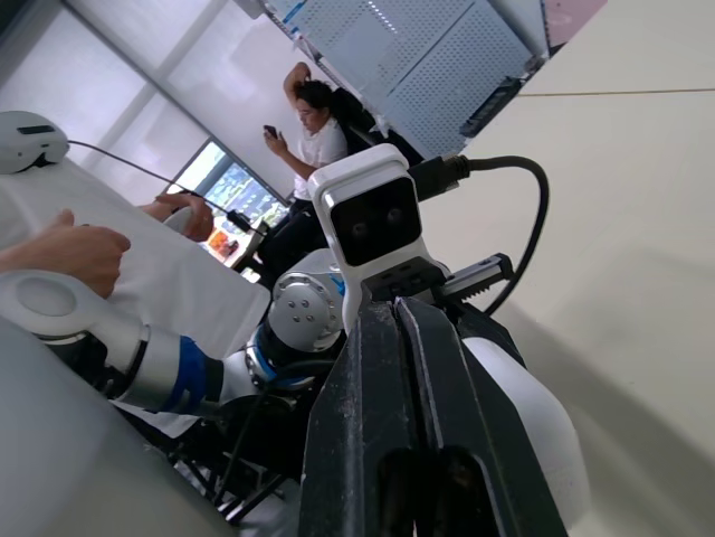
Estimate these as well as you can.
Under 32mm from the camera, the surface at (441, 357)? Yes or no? No
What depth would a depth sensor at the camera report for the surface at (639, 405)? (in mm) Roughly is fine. ~221mm
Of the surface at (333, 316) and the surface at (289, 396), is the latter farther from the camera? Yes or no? Yes
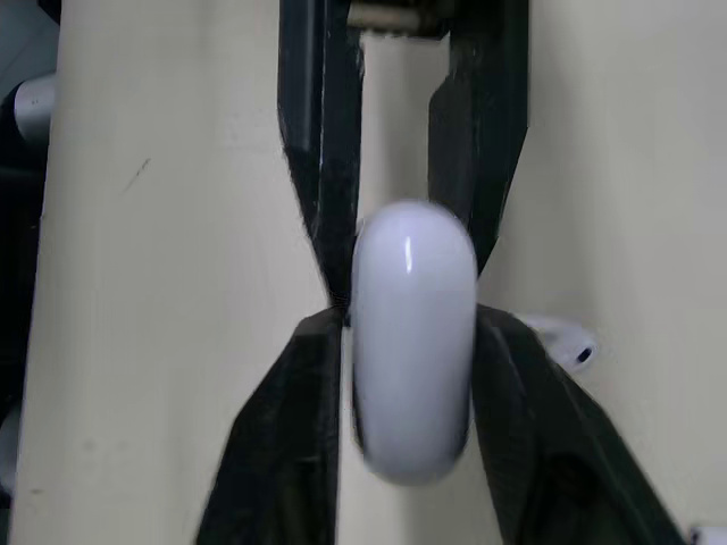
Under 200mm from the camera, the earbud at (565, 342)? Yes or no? Yes
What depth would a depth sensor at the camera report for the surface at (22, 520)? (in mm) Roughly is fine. ~154mm
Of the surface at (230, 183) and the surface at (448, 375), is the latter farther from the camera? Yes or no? No
